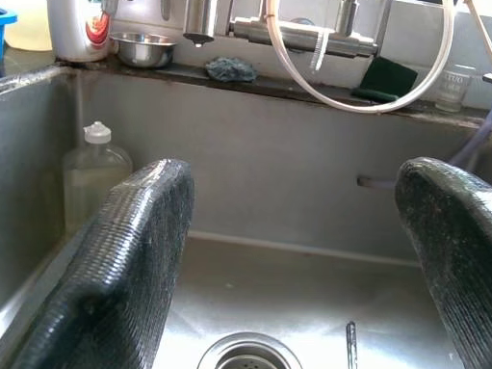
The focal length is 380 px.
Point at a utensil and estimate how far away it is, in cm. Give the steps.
Position in the image: (138, 50)
Edge pixels: (117, 48), (172, 52)
Apparent size = sqrt((172 - 117)**2 + (52 - 48)**2) = 55 px
Physical size ~ 6.7 cm
Depth = focal length * physical size / apparent size = 380 * 6.7 / 55 = 46.3 cm
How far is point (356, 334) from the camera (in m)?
0.437
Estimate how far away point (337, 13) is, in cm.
49.2
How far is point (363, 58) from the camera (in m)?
0.513
